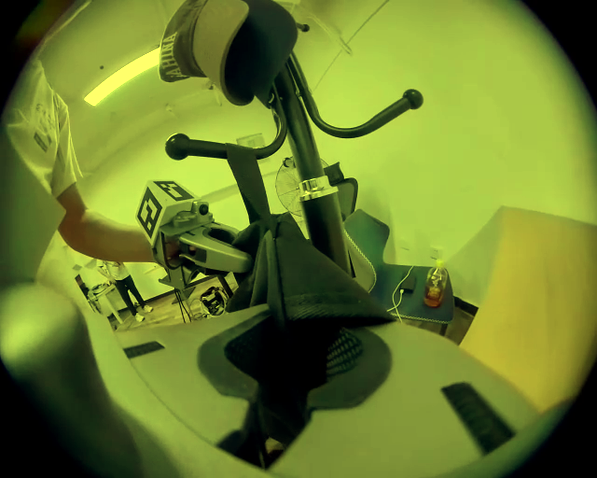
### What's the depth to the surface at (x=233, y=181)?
I'd estimate 218.0 cm.

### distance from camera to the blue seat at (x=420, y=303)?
That's 46.5 cm.

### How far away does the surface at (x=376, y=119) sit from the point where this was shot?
The surface at (x=376, y=119) sits about 11.0 cm away.

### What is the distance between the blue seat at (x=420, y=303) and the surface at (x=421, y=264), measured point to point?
Roughly 61.7 cm in a straight line.

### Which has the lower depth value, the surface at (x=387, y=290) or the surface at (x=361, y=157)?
The surface at (x=387, y=290), it seems.

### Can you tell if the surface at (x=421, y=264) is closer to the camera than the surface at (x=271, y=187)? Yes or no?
Yes.

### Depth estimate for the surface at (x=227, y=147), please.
Close to 10.4 cm.

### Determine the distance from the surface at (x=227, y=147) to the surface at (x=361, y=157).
I'd say 131.3 cm.

